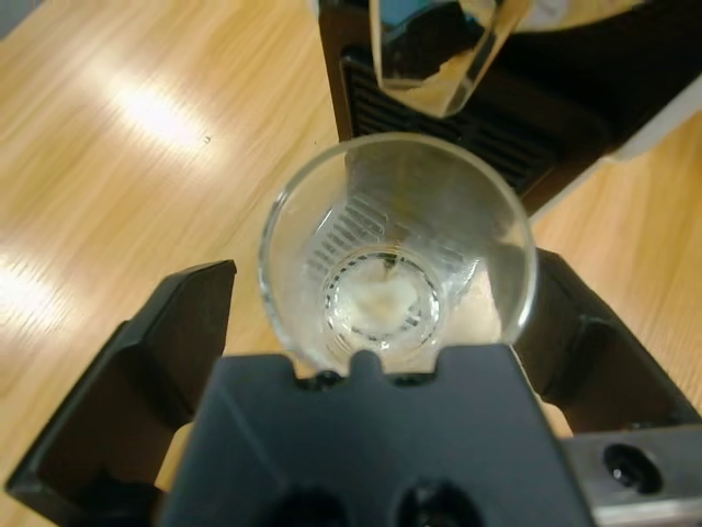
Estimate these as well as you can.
[INFO] depth margin point (159, 80) over point (586, 160): 14.3 centimeters
[INFO] foreground pick, point (338, 66) vs point (19, 283): point (338, 66)
[INFO] camera proximity point (674, 111) vs point (171, 111): point (674, 111)
[INFO] point (338, 66) distance from point (171, 111): 17.9 centimeters
[INFO] camera range to point (100, 108): 22.5 centimeters
